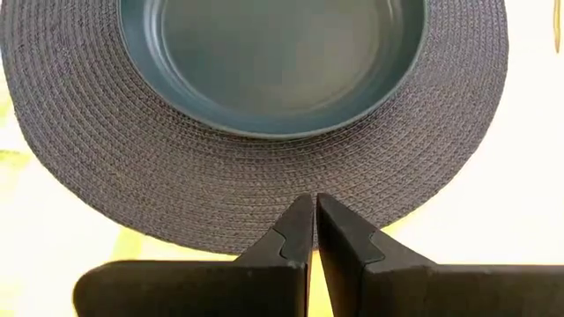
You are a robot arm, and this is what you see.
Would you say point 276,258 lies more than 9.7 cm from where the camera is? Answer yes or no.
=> no
